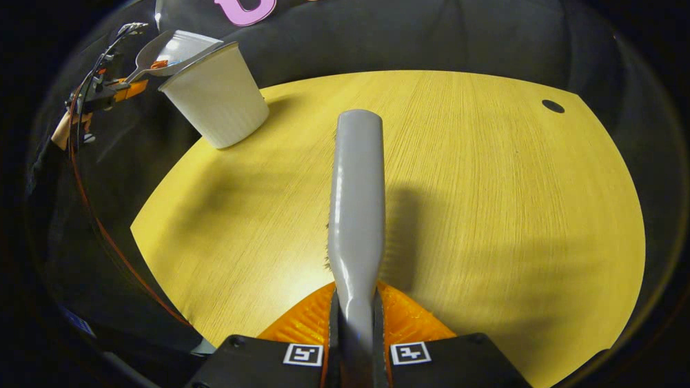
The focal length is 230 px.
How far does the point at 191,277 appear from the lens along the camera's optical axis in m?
0.204

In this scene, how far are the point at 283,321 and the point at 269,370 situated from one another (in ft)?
0.133

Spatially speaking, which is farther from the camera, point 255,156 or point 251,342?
point 255,156

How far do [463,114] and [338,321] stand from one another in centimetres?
28.8

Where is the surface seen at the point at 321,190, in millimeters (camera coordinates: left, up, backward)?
(23, 4, -230)

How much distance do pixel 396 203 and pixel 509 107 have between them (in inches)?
9.81

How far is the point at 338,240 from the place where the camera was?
112 millimetres

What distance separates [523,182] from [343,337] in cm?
20.3

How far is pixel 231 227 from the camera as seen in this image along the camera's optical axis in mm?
235

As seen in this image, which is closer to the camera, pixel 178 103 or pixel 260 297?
pixel 260 297

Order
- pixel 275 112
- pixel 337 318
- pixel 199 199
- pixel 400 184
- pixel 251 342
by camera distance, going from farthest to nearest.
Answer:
1. pixel 275 112
2. pixel 199 199
3. pixel 400 184
4. pixel 337 318
5. pixel 251 342

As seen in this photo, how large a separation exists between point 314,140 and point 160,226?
1.045ft

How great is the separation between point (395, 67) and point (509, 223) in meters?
0.506

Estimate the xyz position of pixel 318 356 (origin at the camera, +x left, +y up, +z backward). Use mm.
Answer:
(10, -63, -58)

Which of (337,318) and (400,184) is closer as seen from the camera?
(337,318)

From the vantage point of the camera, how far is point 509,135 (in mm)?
203

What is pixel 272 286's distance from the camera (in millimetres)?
172

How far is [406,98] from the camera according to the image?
307 millimetres

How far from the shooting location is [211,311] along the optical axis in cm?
16.9

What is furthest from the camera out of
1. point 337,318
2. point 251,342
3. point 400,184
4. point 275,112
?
point 275,112

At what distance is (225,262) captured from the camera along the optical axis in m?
0.205

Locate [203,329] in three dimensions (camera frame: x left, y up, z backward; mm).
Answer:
(147, -151, -154)

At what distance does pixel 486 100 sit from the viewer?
0.265 metres
